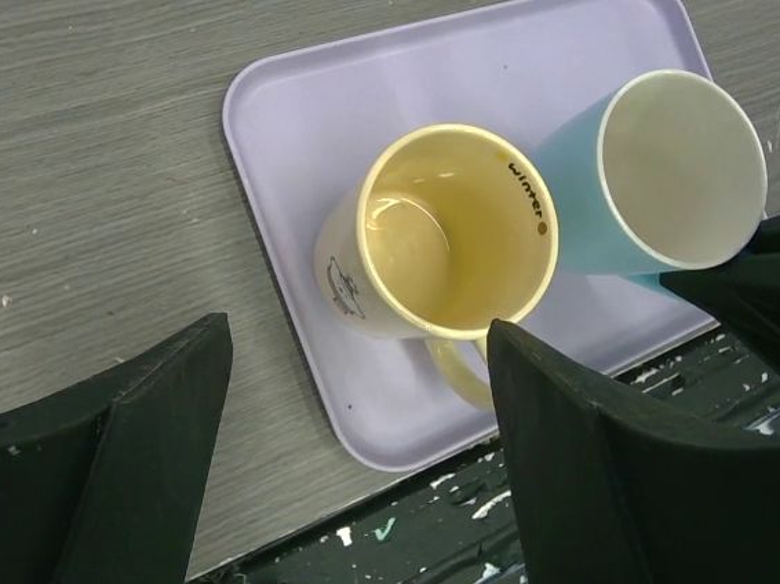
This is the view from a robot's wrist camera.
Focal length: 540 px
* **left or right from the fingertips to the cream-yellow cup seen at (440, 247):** Right.
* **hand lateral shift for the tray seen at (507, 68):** 8.6 centimetres right.
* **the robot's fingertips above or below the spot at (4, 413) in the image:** Above.
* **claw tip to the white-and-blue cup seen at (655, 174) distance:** 19.5 centimetres.
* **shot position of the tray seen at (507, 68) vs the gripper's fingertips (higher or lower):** Higher.
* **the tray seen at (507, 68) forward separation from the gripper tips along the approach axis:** 21.4 centimetres.
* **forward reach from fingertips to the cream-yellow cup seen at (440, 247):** 10.9 centimetres.
